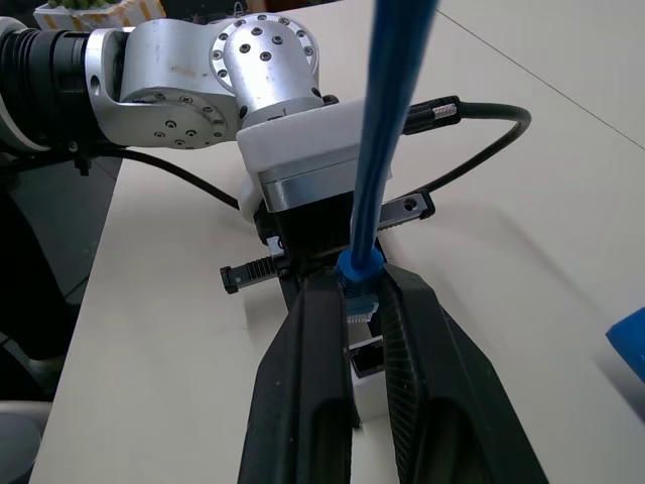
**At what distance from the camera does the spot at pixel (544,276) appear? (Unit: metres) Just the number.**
0.225

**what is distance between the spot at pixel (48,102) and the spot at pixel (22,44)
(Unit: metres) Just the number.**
0.030

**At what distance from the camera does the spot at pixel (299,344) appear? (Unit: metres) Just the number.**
0.068

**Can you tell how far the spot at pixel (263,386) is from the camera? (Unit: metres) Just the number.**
0.065

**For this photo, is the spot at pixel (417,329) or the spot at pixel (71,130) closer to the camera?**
spot at pixel (417,329)

